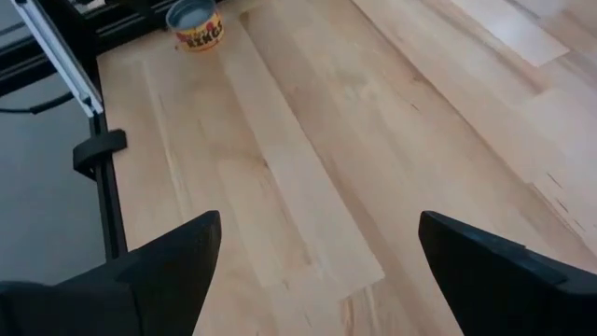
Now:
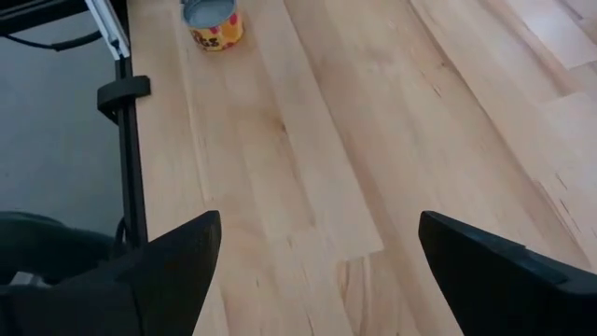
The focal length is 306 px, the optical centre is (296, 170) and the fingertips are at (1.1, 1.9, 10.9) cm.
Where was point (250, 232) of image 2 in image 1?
[242, 281]
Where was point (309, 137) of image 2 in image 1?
[292, 170]
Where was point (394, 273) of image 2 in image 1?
[400, 301]
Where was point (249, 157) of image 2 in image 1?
[233, 196]
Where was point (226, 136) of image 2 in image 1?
[207, 180]
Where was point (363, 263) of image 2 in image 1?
[365, 294]
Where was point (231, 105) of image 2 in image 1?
[210, 148]
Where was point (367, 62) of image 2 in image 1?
[341, 87]
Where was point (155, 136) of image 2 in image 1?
[135, 189]
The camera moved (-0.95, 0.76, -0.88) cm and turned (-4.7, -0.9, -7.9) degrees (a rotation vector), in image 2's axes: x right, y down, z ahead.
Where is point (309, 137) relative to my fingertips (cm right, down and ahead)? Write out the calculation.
Same point in image 1: (292, 170)
Lens distortion: small
Without the rotation = (292, 170) rotated by (4.7, 0.9, 7.9) degrees = (299, 145)
Parallax in x = 299 - 309 = -10 px
Pixels from centre = 299 - 296 = 3 px
Depth = (focal length * move right - pixels from centre * move ahead) / parallax = (306 * (-0.95) - 3 * (-0.88)) / (-10) = (-290.7 - (-2.64)) / (-10) = -288.06 / (-10) = 28.8 cm
Right of the camera = (x - centre x) * depth / focal length = (309 - 296) * 28.8 / 306 = 1.2 cm
Down from the camera = (y - centre y) * depth / focal length = (137 - 170) * 28.8 / 306 = -3.1 cm
From the fingertips = (right, down, depth) - fingertips = (1.2, -3.1, 28.8) - (1.1, 1.9, 10.9) = (0.1, -5.0, 17.9) cm
Would closing now pinch that exact spot? no
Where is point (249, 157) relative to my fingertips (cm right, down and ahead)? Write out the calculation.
Same point in image 1: (233, 196)
Lens distortion: small
Without the rotation = (233, 196) rotated by (4.7, 0.9, 7.9) degrees = (237, 162)
Parallax in x = 237 - 249 = -12 px
Pixels from centre = 237 - 296 = -59 px
Depth = (focal length * move right - pixels from centre * move ahead) / parallax = (306 * (-0.95) - (-59) * (-0.88)) / (-12) = (-290.7 - 51.92) / (-12) = -342.62 / (-12) = 28.6 cm
Right of the camera = (x - centre x) * depth / focal length = (249 - 296) * 28.6 / 306 = -4.4 cm
Down from the camera = (y - centre y) * depth / focal length = (157 - 170) * 28.6 / 306 = -1.2 cm
From the fingertips = (right, down, depth) - fingertips = (-4.4, -1.2, 28.6) - (1.1, 1.9, 10.9) = (-5.5, -3.1, 17.7) cm
Would closing now pinch that exact spot? no
